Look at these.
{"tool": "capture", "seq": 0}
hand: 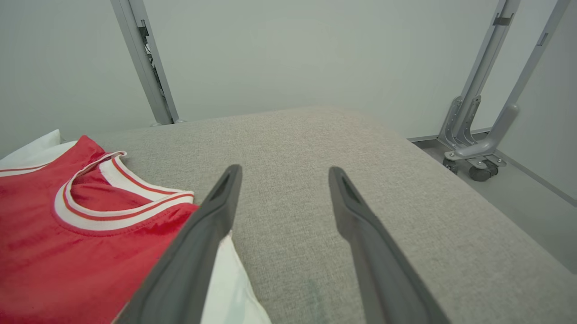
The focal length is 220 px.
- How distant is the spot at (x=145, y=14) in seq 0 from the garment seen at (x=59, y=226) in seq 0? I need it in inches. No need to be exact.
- ~20 inches
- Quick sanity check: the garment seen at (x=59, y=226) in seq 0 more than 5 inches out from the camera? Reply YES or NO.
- YES
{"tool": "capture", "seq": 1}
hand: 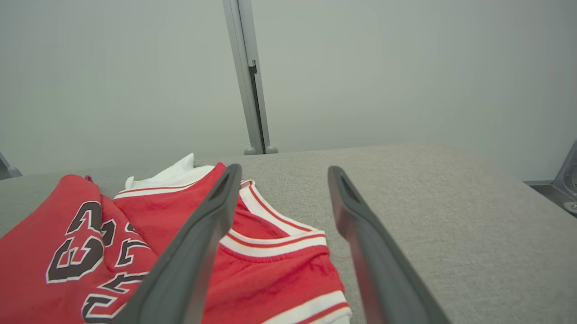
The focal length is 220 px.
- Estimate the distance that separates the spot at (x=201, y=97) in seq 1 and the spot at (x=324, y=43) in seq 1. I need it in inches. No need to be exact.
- ~15 inches
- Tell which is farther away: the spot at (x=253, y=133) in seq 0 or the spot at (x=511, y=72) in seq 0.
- the spot at (x=511, y=72) in seq 0
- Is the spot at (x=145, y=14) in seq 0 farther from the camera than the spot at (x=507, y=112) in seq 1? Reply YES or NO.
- NO
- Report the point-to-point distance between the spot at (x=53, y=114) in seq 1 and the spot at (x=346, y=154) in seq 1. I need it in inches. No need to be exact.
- ~36 inches
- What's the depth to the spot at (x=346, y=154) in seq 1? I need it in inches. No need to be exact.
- ~15 inches
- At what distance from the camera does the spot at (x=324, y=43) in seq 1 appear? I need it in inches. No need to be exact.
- ~22 inches
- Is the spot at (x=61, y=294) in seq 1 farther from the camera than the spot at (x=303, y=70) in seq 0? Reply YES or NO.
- NO
